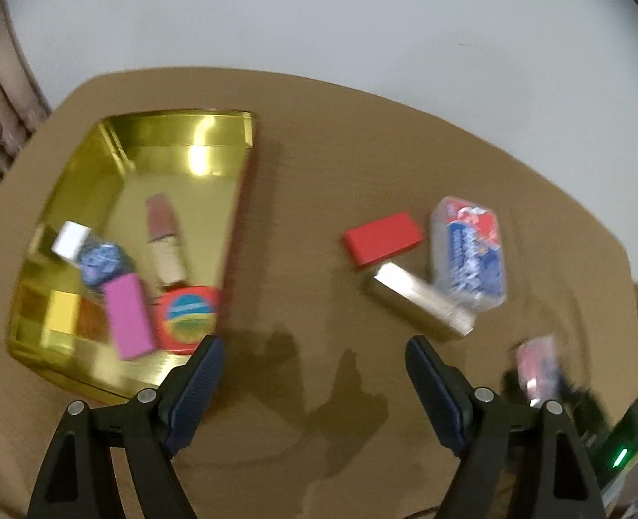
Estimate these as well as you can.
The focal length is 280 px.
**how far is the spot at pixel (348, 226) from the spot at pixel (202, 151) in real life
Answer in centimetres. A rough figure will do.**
The spot at pixel (348, 226) lies at a distance from the spot at pixel (202, 151) of about 16 cm.

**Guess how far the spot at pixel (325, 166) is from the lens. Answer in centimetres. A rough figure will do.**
The range from the camera to the spot at pixel (325, 166) is 26 cm.

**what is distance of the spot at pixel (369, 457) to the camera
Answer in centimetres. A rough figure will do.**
The spot at pixel (369, 457) lies at roughly 16 cm from the camera.

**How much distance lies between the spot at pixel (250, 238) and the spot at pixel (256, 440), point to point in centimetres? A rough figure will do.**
From the spot at pixel (250, 238) to the spot at pixel (256, 440) it is 15 cm.

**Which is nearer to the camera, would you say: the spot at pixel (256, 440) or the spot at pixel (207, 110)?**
Looking at the spot at pixel (256, 440) and the spot at pixel (207, 110), the camera sits closer to the spot at pixel (256, 440).

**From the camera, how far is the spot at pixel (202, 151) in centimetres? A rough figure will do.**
The depth of the spot at pixel (202, 151) is 24 cm.

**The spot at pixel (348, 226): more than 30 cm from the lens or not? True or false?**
False

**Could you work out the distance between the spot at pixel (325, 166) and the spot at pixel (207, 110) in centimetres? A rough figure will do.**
Straight-line distance, the spot at pixel (325, 166) to the spot at pixel (207, 110): 13 cm.

